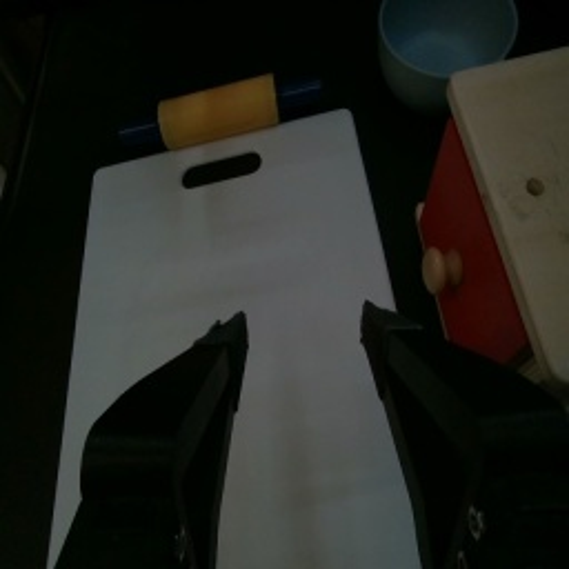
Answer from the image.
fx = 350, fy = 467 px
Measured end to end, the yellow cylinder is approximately eleven centimetres.
